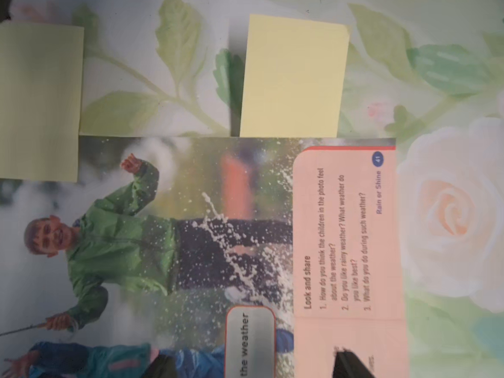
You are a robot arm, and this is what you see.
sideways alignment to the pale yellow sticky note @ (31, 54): Left: 13.2 centimetres.
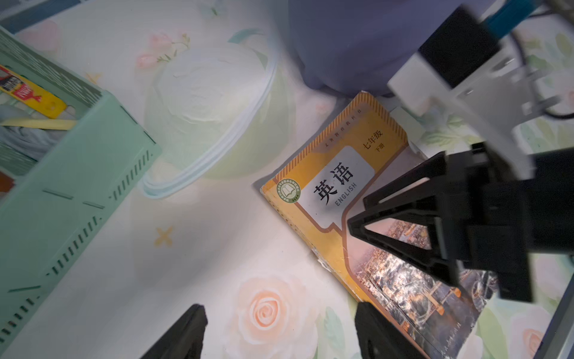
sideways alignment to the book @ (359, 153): Right: 10.2 centimetres.
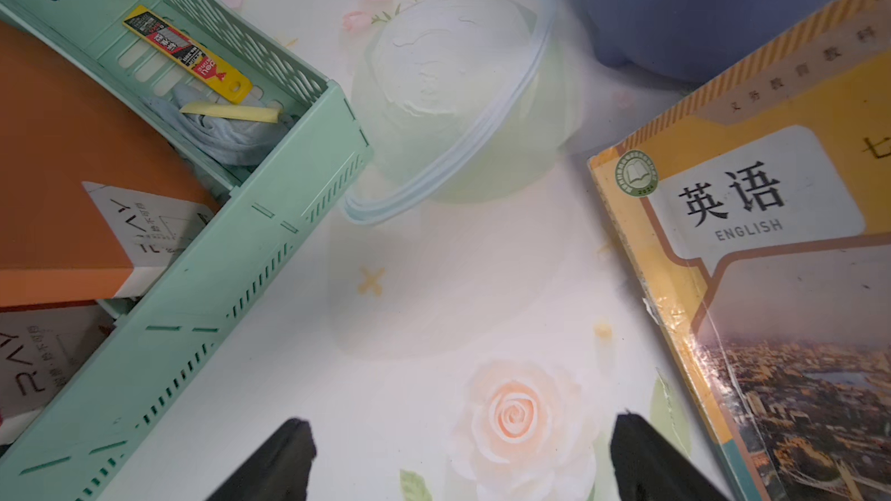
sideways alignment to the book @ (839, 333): Right: 17.8 centimetres.
